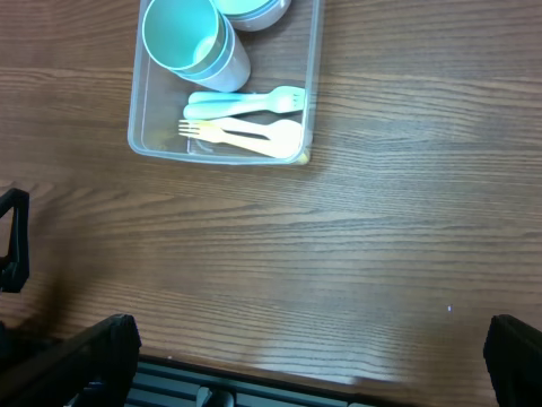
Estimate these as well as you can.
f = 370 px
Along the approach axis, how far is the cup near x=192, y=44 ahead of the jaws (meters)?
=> That'd be 0.346 m.
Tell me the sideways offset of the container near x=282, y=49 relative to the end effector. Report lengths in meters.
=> Looks like 0.031 m left.
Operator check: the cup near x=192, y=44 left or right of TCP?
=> Looks like left.
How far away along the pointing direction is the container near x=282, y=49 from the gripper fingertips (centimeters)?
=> Roughly 41.1 cm.
